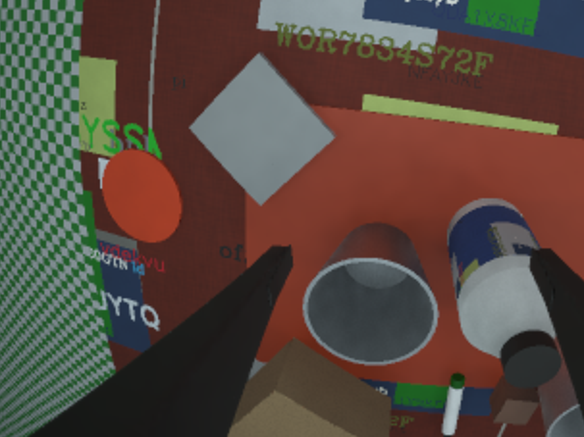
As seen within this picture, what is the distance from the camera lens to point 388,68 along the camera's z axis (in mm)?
302

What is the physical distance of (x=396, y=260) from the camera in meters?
0.273

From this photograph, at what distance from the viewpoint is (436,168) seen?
31.9 centimetres

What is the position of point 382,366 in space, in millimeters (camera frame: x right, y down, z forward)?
(79, 143, 409)

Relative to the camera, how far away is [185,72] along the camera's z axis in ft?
1.125

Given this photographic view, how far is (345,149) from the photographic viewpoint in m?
0.331

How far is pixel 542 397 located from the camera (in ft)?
1.012

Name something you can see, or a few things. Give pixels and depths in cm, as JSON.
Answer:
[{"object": "marker", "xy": [451, 405], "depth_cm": 39.6}, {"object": "cube", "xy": [513, 403], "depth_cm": 35.6}, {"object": "box", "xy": [305, 426], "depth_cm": 36.5}, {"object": "cup", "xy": [372, 299], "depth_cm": 35.9}, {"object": "coaster", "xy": [141, 195], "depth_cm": 39.5}, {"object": "tile", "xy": [261, 129], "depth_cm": 33.4}]

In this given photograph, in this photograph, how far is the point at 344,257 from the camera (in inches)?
11.17

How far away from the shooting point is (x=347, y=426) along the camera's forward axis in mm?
363
